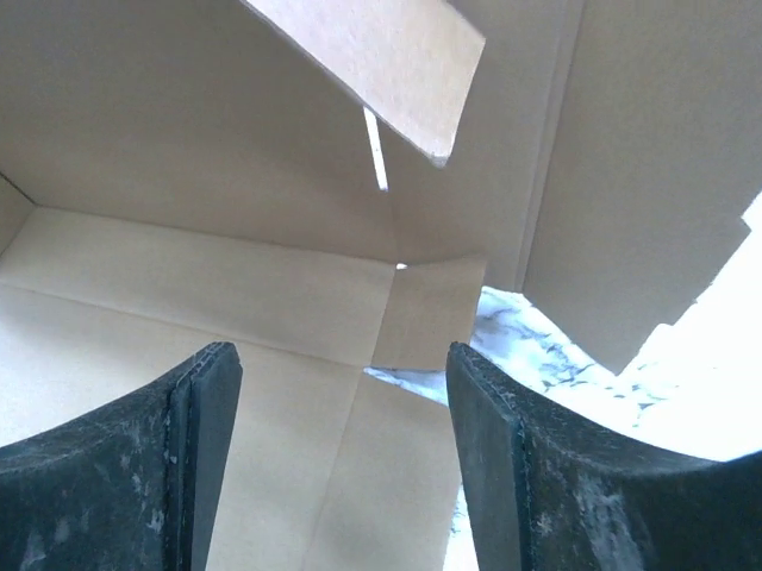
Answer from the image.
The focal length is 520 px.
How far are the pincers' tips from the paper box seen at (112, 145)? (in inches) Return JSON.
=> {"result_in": 6.9}
